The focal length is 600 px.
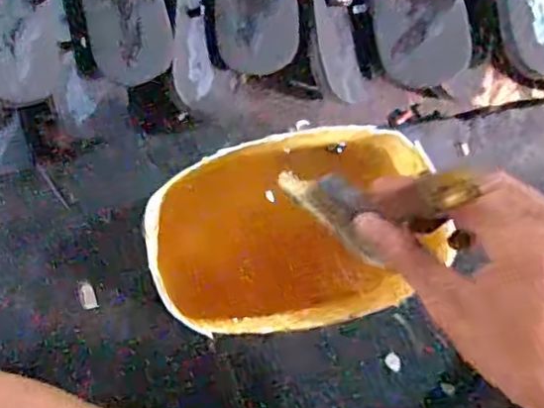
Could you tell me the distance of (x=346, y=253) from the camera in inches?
18.03

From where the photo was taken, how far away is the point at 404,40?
0.538 meters

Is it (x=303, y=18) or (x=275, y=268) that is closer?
(x=275, y=268)

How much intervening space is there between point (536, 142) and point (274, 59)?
0.746 ft

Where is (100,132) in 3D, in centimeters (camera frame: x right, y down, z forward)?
(-14.1, -5.9, 48.3)

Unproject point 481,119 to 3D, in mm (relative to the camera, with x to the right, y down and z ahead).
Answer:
(168, -75, 572)

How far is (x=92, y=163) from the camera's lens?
0.485 metres

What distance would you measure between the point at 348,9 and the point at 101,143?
23.4 cm

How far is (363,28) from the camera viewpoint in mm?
534

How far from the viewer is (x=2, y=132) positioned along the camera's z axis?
1.514ft

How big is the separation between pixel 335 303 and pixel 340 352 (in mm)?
42

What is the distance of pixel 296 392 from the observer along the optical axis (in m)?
0.466

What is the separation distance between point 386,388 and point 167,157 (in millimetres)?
230

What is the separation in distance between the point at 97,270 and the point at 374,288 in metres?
0.207

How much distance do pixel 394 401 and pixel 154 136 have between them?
258 millimetres

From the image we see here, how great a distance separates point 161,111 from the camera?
0.497 metres

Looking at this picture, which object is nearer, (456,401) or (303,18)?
(456,401)

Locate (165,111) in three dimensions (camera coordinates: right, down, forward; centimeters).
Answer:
(-8.8, -7.8, 49.8)

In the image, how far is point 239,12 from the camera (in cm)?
49.9

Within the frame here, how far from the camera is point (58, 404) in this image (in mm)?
411
